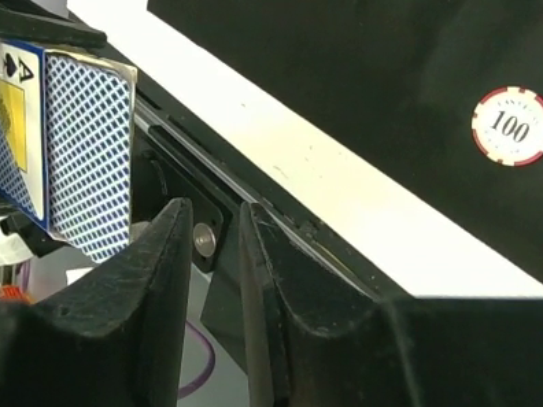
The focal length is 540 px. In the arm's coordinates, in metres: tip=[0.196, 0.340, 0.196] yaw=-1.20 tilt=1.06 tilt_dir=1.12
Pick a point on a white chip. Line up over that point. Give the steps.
White chip: pixel (513, 121)
Going straight down, the gripper lands at: (510, 141)
Gap right in the image ≈ 0.000 m
Gap up in the image ≈ 0.010 m
Image right, in the arm's axes = (cos(yaw), sin(yaw)) = (cos(-1.20), sin(-1.20)) = (0.362, -0.932)
Image up, in the arm's axes = (-sin(yaw), cos(yaw)) = (0.932, 0.362)
Move = gap right * image right + gap up * image up = 0.000 * (0.362, -0.932) + 0.010 * (0.932, 0.362) = (0.009, 0.004) m
Goal = tip + move = (0.196, 0.340) + (0.009, 0.004) = (0.205, 0.344) m
Distance to move = sqrt(0.009^2 + 0.004^2) = 0.010 m
Lined up before moving (within 0.02 m)? 0.010 < 0.02, so yes
